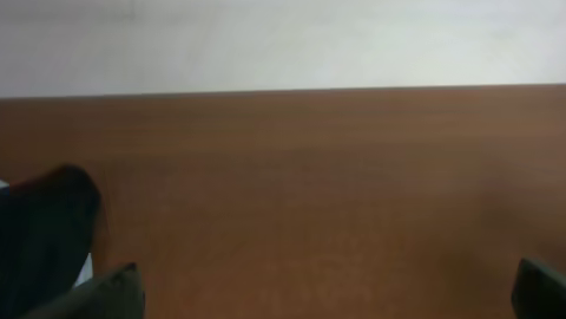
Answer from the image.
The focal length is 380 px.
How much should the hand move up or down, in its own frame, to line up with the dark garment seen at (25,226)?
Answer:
down by 14.1 centimeters
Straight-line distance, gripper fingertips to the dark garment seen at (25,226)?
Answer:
~36.6 centimeters
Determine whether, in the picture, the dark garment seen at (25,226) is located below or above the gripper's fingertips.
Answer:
above
